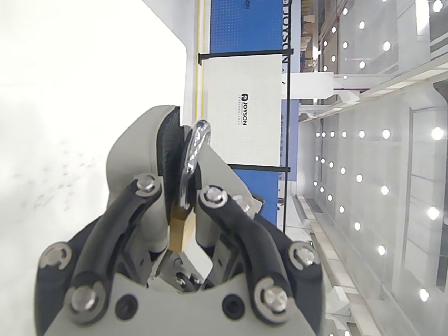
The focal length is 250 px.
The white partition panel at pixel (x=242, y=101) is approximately 37.0 inches in width.
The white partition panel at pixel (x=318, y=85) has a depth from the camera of 217.7 inches.
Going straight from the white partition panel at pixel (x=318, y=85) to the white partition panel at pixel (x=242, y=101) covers 130.6 inches.
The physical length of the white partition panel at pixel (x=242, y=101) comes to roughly 53.0 inches.
